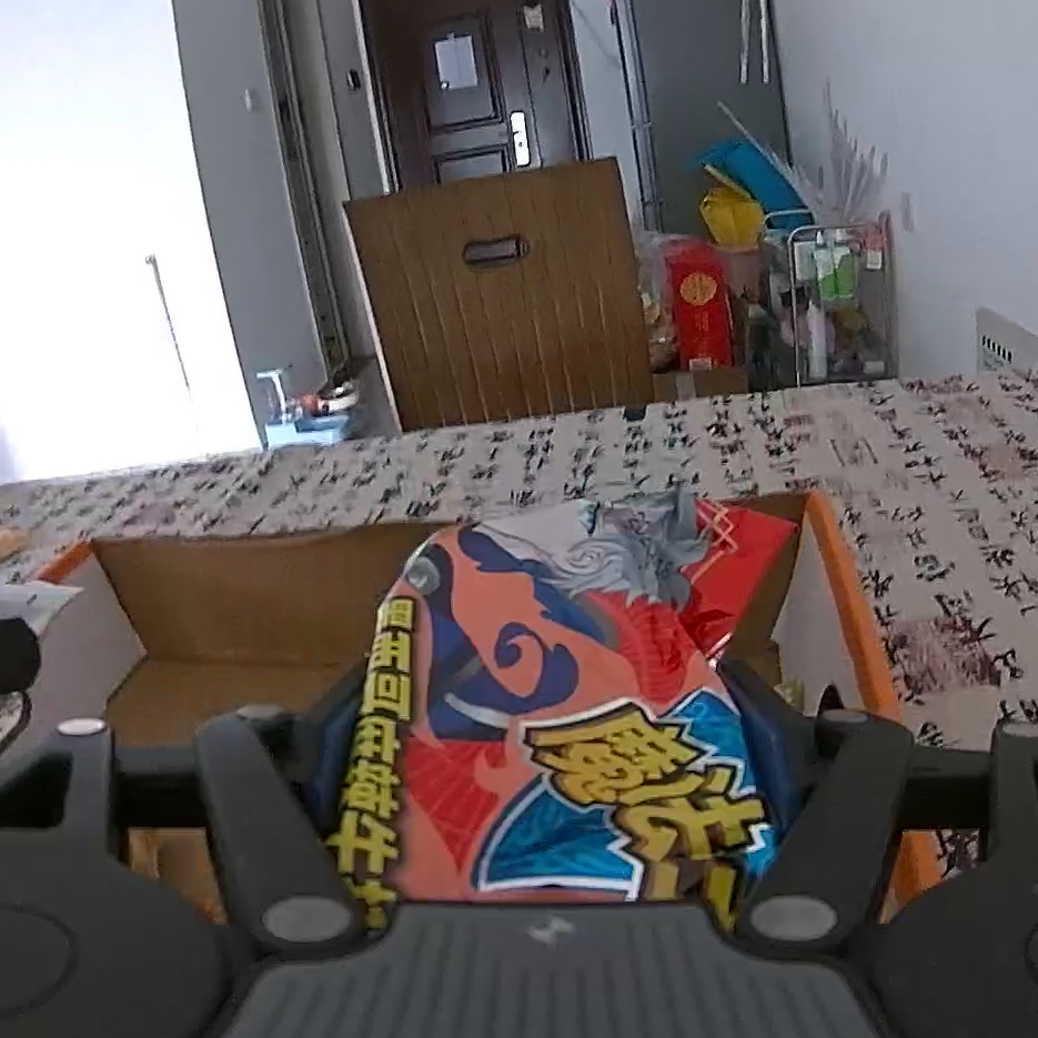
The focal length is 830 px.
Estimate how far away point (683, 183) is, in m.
2.800
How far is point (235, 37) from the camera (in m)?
2.683
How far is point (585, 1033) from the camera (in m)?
0.045
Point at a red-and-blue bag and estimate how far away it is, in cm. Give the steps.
Position in the image: (586, 703)
Opposite edges: (363, 703), (741, 706)
Span in pixels = sqrt((741 - 363)^2 + (706 - 703)^2) = 378 px
True span: about 5.2 cm
Distance = focal length * true span / span in pixels = 830 * 5.2 / 378 = 11.4 cm
